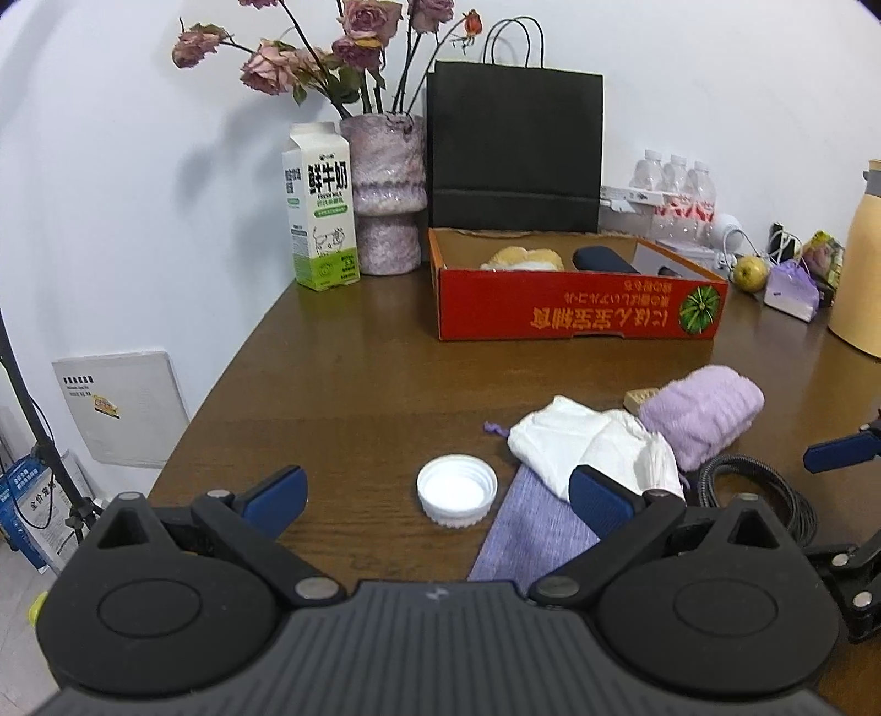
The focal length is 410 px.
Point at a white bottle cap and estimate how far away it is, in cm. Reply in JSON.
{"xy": [456, 489], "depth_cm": 20.1}
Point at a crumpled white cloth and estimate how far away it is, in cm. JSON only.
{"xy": [583, 446], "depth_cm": 22.2}
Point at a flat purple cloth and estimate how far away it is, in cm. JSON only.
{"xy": [531, 537], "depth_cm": 18.4}
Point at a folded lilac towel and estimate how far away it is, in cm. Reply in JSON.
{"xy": [702, 415], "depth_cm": 20.3}
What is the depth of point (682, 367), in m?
0.35
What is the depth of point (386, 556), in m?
0.18
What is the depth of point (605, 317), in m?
0.38
